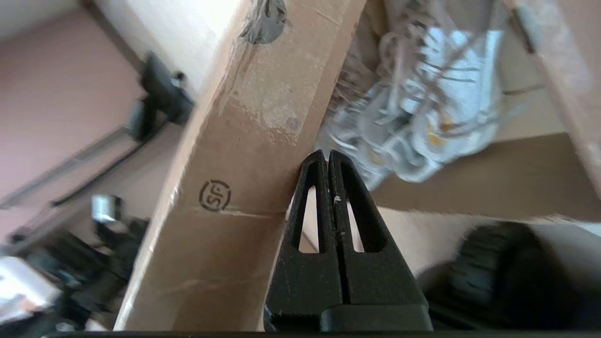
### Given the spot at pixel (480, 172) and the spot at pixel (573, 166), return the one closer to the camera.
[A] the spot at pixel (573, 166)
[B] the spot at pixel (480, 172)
A

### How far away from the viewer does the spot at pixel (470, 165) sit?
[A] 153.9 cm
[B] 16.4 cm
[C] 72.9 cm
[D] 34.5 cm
D

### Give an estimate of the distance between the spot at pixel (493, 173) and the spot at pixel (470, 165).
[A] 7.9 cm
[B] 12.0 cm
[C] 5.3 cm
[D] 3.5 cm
D

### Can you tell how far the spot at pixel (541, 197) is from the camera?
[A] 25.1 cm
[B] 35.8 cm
A

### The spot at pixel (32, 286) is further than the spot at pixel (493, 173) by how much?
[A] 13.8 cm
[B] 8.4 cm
A

